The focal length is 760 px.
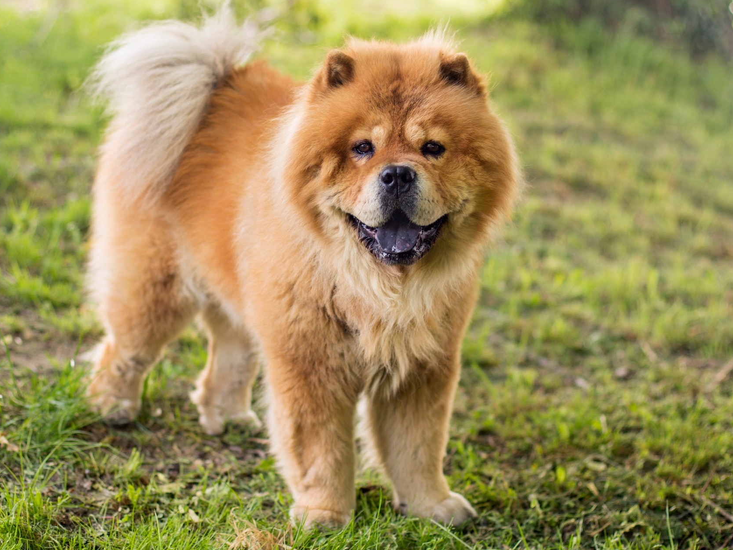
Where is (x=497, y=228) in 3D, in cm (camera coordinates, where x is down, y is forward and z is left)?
(-17, 284, -49)

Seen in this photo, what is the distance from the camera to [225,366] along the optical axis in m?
3.68

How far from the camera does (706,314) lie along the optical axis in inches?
194

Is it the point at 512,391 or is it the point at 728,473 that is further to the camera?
the point at 512,391

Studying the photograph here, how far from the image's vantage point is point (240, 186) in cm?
309

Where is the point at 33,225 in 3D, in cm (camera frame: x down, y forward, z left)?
(-30, 448, 201)

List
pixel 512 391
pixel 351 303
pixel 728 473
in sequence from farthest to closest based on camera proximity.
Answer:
pixel 512 391 > pixel 728 473 > pixel 351 303

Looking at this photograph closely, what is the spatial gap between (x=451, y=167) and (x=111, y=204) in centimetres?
168

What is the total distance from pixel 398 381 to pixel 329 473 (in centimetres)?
43

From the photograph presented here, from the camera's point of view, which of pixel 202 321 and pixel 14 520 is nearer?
pixel 14 520

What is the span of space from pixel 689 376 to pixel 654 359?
0.26 m

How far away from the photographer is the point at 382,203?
8.04 feet

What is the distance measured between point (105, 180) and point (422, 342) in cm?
173

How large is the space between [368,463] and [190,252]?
1182 mm

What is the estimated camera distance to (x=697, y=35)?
920cm

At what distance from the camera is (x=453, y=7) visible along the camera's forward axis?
9787mm

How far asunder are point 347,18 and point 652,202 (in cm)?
398

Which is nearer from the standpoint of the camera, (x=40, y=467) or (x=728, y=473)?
(x=40, y=467)

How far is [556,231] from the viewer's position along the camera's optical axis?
6059 mm

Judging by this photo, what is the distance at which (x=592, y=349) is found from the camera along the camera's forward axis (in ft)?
15.0

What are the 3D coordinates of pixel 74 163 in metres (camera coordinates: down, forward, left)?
(-0.80, 5.34, 2.09)

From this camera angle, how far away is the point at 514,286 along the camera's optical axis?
17.2 ft

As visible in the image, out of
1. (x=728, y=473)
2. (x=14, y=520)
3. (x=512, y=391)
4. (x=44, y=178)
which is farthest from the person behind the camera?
(x=44, y=178)
